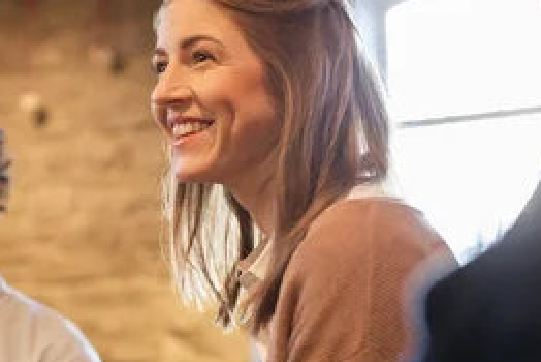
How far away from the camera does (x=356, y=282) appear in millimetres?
1445

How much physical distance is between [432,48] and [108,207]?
1500 millimetres

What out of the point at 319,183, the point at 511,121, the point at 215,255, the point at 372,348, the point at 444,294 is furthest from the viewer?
the point at 511,121

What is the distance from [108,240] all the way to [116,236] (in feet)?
0.15

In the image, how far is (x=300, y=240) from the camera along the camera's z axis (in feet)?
5.55

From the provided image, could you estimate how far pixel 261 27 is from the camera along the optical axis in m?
1.85

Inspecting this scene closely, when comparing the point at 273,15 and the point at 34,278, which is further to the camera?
the point at 34,278

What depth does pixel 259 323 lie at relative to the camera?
169 centimetres

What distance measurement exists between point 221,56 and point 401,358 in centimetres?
63

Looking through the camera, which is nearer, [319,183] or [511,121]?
[319,183]

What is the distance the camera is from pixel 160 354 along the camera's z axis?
16.6ft

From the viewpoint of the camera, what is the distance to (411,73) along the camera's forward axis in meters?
5.18

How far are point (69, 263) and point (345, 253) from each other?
13.1 ft

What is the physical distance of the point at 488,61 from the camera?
4.98 m

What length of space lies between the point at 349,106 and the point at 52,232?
147 inches

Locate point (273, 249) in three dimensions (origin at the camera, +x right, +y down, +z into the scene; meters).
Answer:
(0.00, 0.09, 1.74)

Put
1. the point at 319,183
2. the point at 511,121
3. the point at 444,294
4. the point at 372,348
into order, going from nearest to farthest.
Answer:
the point at 444,294, the point at 372,348, the point at 319,183, the point at 511,121

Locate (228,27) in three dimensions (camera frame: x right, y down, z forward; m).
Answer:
(-0.06, -0.23, 1.85)

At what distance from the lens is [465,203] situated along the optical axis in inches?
190

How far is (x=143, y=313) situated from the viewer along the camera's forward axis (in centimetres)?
512

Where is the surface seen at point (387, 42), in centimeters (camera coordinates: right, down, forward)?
(48, -58, 527)

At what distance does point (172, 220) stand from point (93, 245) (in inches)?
125

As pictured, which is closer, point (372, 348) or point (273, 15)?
point (372, 348)
